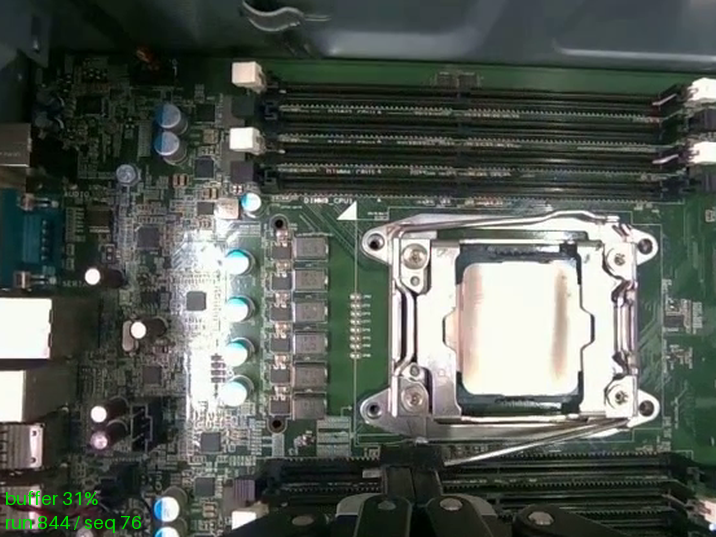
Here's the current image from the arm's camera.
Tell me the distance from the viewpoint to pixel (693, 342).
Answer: 17.7 cm
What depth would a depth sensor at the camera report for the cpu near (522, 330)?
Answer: 16.7 cm
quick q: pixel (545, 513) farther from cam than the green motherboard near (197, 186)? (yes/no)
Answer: no
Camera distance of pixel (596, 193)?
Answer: 17.6 cm
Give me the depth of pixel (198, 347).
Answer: 17.3 cm
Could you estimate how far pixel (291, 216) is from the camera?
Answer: 17.5 cm
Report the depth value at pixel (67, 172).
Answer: 17.0 cm
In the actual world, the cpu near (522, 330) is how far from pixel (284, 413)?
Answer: 8.4 cm
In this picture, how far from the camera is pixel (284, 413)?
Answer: 17.2 cm
